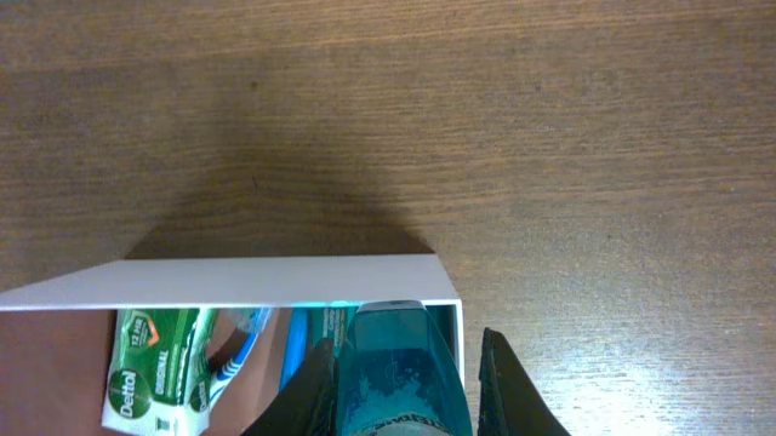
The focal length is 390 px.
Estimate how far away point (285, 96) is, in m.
0.226
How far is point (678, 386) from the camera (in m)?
0.232
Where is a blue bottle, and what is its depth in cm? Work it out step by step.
Pixel: (400, 391)
Endpoints: (338, 368), (455, 368)
Apparent span = 455 - 338 = 117 px
Physical span: about 2.3 cm
Depth = focal length * physical span / apparent span = 390 * 2.3 / 117 = 7.7 cm
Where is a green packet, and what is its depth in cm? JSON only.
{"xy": [158, 391], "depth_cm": 20.2}
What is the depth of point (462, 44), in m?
0.221
